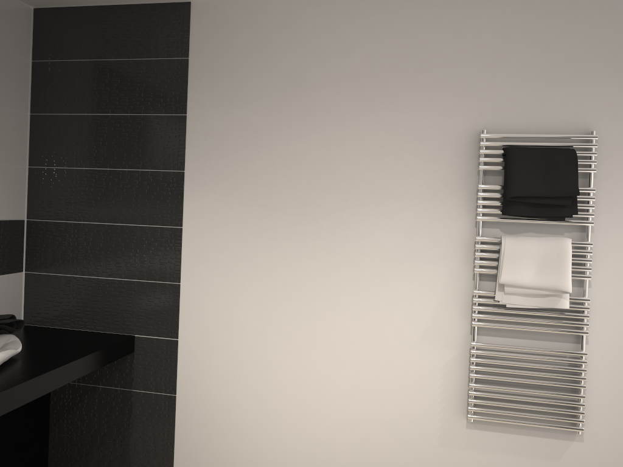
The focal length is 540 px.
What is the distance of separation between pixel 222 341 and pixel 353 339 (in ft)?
2.13

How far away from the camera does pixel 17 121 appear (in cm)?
277

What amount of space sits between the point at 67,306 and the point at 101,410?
1.85 feet

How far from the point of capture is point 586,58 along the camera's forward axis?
2.30 metres

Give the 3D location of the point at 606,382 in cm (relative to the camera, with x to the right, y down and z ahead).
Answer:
(125, 71, 229)

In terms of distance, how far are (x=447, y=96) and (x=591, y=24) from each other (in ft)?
2.16

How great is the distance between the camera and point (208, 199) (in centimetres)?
265

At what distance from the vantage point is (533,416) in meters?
2.31

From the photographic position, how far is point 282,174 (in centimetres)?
258

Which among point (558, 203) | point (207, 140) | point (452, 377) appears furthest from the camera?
point (207, 140)

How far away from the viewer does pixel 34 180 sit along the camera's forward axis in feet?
9.35

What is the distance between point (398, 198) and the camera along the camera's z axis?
2465 mm

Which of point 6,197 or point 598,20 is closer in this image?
point 598,20

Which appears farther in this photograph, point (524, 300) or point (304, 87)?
point (304, 87)

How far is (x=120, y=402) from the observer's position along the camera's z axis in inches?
108

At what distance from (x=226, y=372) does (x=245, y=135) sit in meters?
1.16

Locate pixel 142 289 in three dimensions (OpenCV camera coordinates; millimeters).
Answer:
(-854, 371, 2726)

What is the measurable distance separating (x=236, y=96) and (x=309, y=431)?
1641mm

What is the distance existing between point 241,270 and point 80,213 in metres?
0.92

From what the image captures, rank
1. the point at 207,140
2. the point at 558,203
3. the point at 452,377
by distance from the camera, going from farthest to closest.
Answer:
1. the point at 207,140
2. the point at 452,377
3. the point at 558,203

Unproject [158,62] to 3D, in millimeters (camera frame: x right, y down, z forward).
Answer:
(-766, -769, 2700)

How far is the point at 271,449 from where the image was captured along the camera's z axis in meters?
2.59

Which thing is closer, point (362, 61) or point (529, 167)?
point (529, 167)
